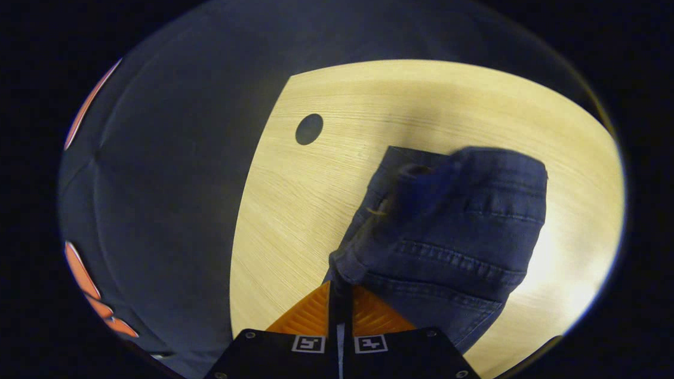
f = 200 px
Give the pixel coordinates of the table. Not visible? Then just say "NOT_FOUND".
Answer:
column 311, row 210
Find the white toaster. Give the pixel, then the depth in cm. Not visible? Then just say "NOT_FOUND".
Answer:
NOT_FOUND
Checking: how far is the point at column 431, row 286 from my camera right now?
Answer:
12.9 cm.
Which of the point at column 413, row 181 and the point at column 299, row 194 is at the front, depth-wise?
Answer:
The point at column 413, row 181.
